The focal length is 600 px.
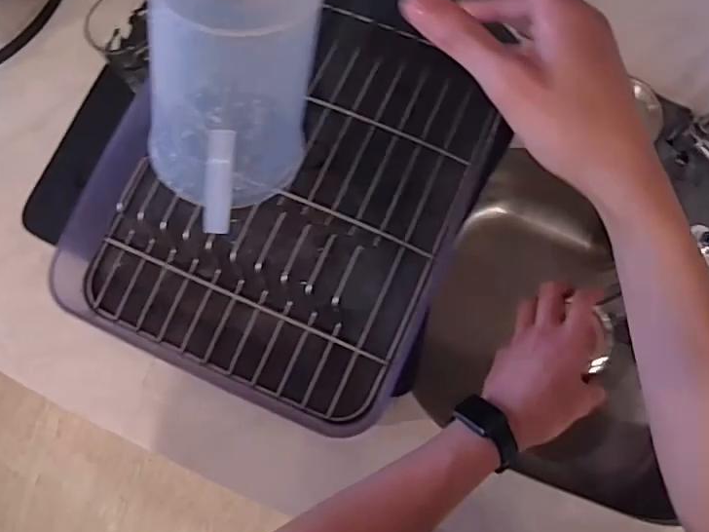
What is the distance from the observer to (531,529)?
0.546 m

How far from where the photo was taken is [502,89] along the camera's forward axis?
0.264 meters

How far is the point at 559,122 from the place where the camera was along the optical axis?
0.257 metres

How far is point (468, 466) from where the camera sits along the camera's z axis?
0.421 meters

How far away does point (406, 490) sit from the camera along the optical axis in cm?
40.7

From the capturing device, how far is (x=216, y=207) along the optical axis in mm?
478

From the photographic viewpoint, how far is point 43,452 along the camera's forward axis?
1372 millimetres

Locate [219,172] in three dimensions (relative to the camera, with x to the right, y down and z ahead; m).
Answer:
(-0.104, -0.073, 0.455)

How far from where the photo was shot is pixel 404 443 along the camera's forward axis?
0.578 metres

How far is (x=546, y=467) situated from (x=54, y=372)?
25.98 inches

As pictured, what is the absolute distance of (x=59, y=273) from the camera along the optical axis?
498mm

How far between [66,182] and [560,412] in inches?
21.72

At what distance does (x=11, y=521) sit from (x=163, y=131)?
1377 millimetres

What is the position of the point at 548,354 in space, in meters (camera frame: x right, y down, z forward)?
(0.158, 0.069, 0.465)

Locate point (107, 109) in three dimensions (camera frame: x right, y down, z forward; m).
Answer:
(-0.276, -0.182, 0.624)
